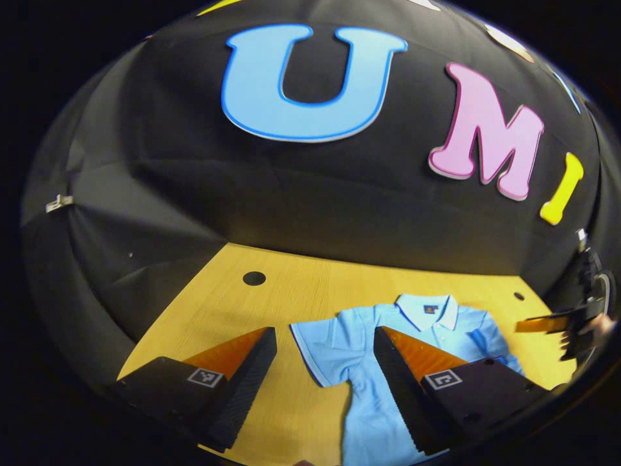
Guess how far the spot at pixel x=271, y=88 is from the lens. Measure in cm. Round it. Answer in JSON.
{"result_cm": 27}
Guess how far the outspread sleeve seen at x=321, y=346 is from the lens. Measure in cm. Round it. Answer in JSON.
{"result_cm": 31}
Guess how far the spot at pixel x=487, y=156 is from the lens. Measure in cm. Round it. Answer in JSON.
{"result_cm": 28}
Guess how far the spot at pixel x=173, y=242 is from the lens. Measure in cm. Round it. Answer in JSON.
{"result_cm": 49}
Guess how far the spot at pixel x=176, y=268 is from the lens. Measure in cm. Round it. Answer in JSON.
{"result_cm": 52}
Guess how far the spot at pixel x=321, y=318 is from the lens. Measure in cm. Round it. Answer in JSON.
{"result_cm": 38}
